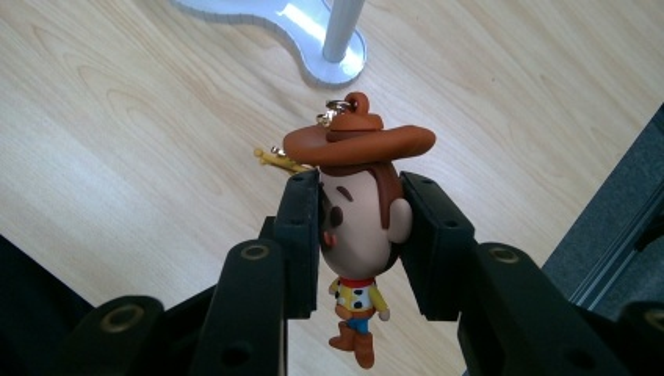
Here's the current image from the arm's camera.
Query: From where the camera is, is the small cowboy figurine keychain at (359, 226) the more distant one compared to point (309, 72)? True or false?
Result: False.
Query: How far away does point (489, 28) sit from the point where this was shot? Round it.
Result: 0.33 m.
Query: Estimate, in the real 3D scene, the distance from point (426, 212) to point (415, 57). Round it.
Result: 0.28 m.
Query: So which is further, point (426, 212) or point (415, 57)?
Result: Point (415, 57).
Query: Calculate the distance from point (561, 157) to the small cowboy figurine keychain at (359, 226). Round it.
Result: 0.34 m.
